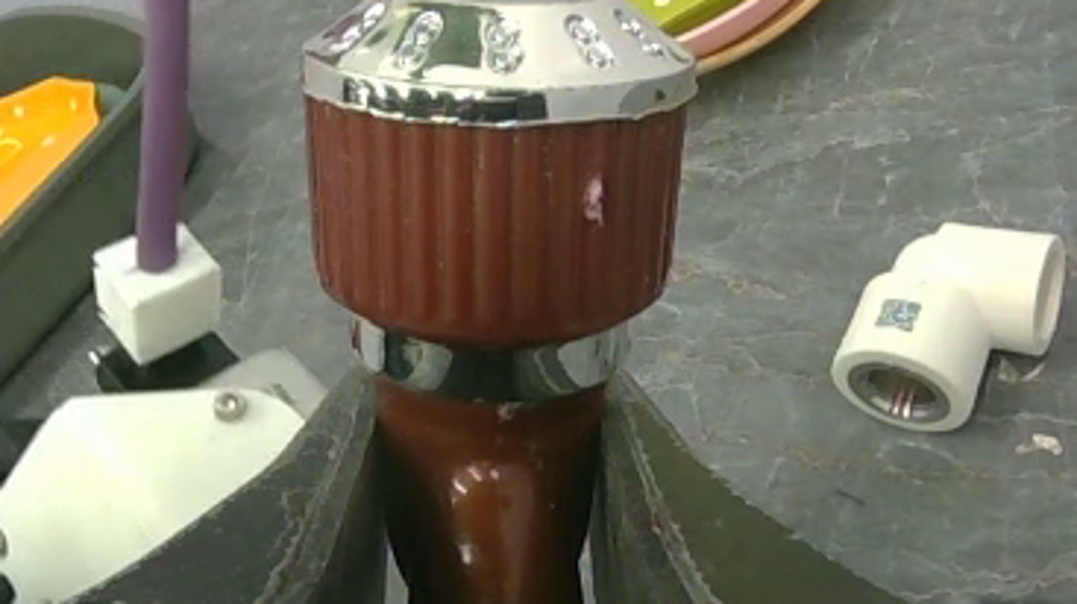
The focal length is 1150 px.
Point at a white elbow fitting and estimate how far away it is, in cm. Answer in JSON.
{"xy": [969, 291], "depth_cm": 30.6}
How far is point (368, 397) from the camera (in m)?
0.13
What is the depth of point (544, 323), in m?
0.10
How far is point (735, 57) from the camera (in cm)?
43.1
